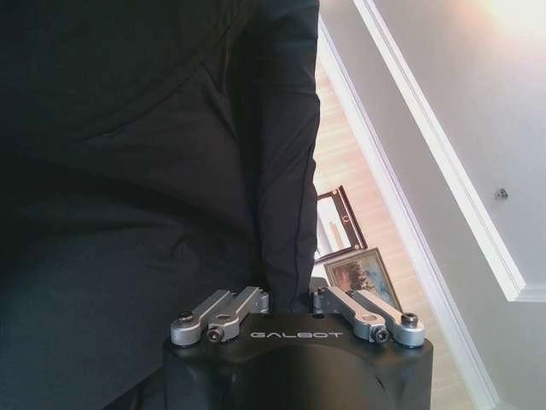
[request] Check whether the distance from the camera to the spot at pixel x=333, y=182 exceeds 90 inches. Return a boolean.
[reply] true
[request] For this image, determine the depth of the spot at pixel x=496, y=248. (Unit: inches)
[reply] 101 inches
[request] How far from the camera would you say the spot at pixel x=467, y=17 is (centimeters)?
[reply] 214 centimeters
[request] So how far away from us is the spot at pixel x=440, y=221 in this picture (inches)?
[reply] 123 inches
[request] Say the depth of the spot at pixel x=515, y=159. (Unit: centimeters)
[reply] 214 centimeters
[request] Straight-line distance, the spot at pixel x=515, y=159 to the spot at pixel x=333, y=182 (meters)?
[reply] 1.97 meters
